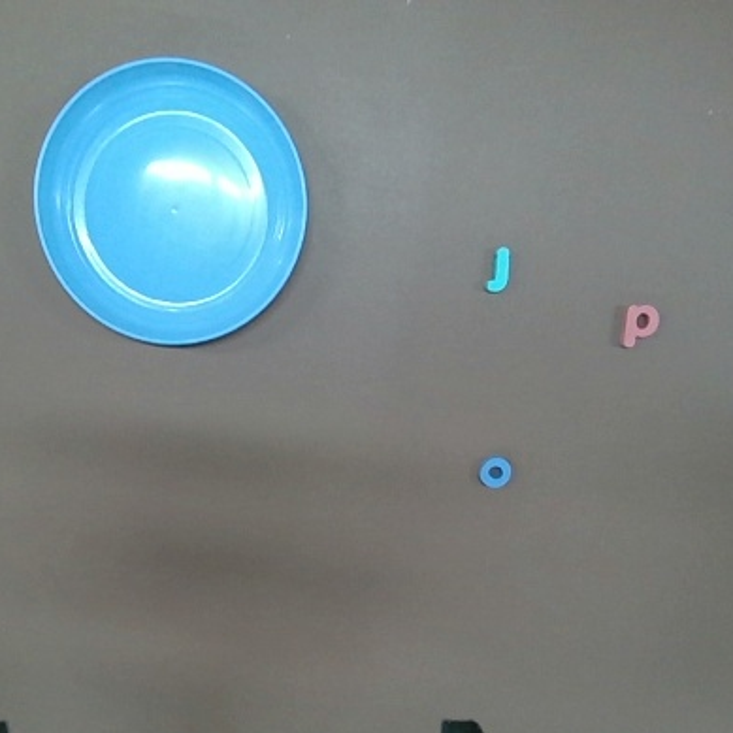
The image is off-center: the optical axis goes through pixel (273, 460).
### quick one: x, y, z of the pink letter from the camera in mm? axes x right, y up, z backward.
[286, 109, -563]

